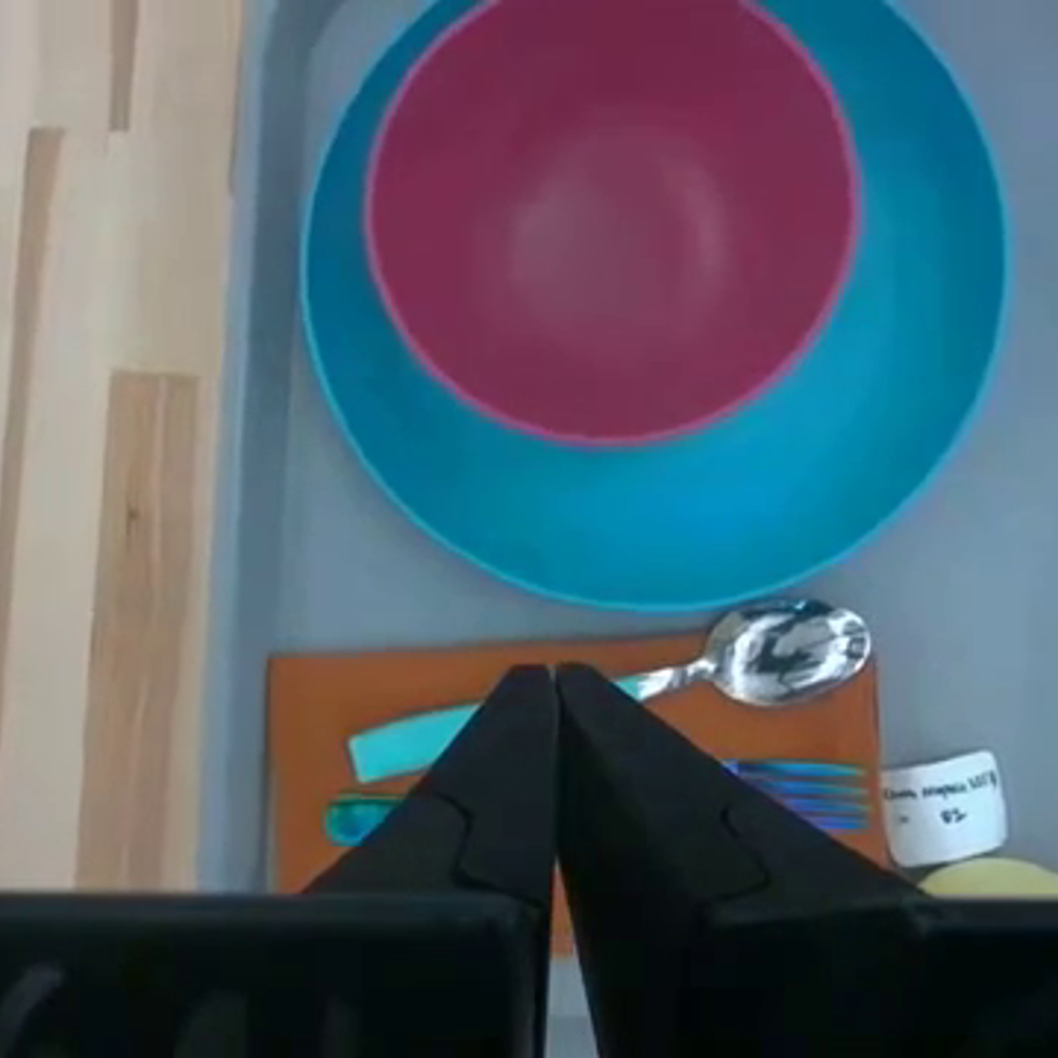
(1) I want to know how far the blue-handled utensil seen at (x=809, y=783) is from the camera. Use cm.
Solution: Roughly 35.3cm.
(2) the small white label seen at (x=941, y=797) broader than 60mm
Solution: No.
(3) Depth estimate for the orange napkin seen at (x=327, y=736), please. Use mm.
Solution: 372mm.
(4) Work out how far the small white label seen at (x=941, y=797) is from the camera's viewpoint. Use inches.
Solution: Somewhere near 14.0in.
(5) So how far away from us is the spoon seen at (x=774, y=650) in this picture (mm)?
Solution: It's about 350mm away.
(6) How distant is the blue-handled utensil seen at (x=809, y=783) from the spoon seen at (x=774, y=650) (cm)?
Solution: Roughly 5.2cm in a straight line.
